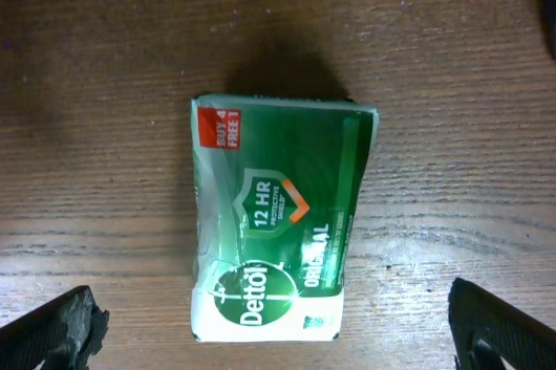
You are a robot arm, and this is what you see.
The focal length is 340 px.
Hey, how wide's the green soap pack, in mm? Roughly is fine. 48
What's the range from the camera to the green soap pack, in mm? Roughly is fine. 98
